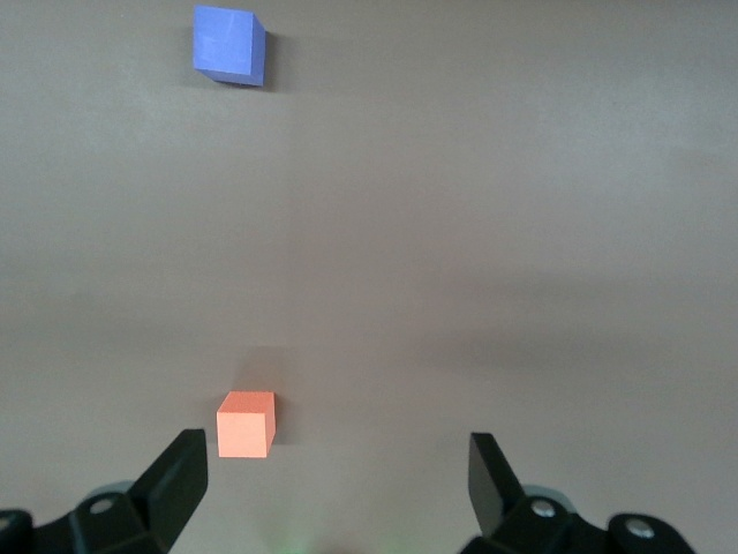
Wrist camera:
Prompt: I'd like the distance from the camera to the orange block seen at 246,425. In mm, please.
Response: Around 553 millimeters

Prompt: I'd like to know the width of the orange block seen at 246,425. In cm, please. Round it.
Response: Around 8 centimeters

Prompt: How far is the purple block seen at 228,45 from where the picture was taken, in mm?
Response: Around 455 millimeters

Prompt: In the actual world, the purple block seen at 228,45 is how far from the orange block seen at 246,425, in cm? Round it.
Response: Around 43 centimeters

